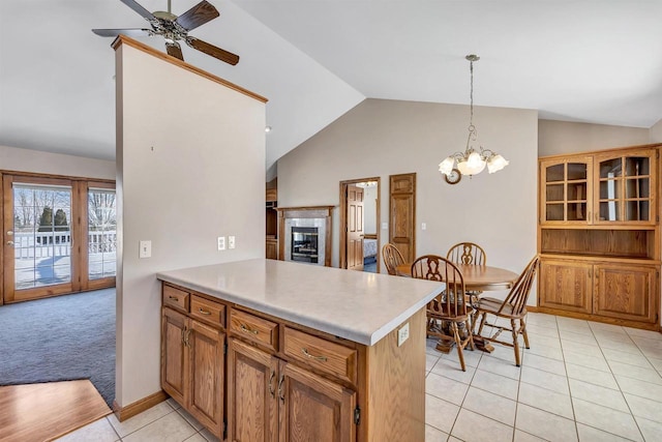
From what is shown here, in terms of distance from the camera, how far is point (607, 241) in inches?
147

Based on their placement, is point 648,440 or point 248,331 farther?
point 648,440

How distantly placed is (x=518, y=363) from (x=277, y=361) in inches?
91.7

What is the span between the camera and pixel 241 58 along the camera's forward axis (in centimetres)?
321

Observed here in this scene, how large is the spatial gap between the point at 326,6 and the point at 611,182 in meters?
3.85

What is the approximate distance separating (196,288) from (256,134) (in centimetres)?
149

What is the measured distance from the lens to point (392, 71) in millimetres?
3543

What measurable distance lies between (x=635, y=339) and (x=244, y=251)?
13.6 ft

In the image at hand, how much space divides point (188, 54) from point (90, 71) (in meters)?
0.95

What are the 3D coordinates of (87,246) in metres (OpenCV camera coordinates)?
(-4.31, 0.46, 5.02)

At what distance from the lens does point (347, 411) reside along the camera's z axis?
1.01 metres

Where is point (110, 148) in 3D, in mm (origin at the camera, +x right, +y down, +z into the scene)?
(-3523, -1155, 4523)

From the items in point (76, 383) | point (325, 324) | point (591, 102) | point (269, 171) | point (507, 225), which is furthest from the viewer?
point (269, 171)

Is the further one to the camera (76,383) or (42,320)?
(42,320)

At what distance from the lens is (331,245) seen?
593cm

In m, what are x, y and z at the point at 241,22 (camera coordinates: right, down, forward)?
(-0.86, -1.91, 2.72)

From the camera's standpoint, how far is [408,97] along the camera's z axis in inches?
178

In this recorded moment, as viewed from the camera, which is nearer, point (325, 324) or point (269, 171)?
point (325, 324)

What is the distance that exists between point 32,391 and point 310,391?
2.40 meters

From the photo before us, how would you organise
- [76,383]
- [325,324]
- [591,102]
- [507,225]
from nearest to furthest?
[325,324] → [76,383] → [591,102] → [507,225]

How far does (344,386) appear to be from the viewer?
103 cm

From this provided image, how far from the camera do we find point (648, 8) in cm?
170

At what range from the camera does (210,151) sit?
2.24 metres
